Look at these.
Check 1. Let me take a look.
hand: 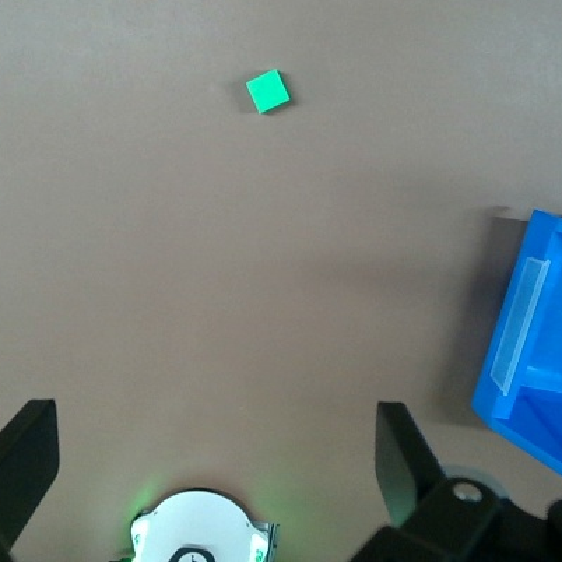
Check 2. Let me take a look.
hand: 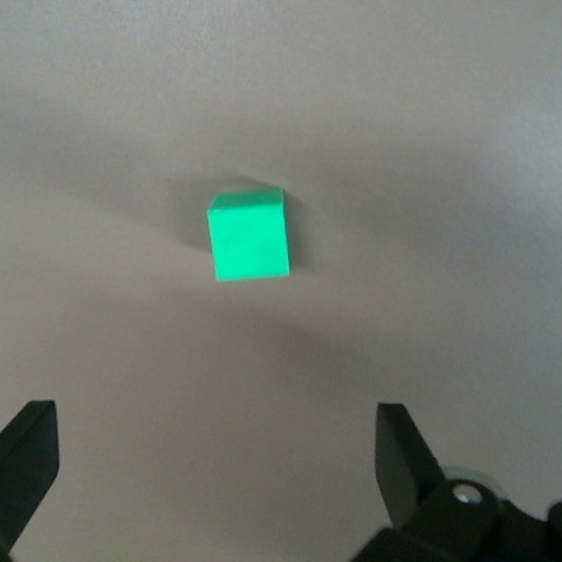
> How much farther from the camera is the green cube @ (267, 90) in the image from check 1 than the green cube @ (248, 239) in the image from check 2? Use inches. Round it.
13 in
